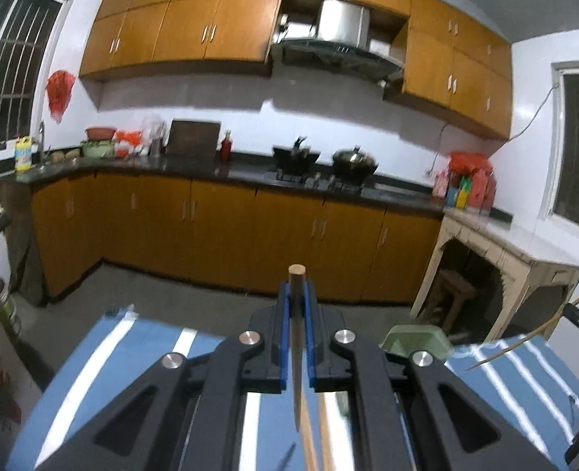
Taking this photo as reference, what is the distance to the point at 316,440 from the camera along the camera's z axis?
0.270 meters

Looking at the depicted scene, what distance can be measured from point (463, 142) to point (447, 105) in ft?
2.092

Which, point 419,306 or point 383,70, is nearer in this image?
point 383,70

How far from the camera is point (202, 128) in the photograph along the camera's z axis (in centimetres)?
172.2

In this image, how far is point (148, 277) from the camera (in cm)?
157.5

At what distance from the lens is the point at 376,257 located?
1.521m

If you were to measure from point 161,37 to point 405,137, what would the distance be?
80.02 inches

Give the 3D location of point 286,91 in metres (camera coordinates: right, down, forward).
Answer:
(-0.031, -1.079, 1.677)

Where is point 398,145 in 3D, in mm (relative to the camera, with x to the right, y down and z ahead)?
(880, -724, 1808)

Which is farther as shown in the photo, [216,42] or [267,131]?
[267,131]

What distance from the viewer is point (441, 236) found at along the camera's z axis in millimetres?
1371

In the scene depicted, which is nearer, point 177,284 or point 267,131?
point 177,284

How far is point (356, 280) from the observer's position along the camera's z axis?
158.7 centimetres

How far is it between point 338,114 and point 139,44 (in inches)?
64.60

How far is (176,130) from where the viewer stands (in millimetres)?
1706

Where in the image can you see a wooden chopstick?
[296, 341]

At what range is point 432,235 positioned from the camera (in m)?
1.459

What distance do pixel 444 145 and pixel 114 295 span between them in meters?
2.788
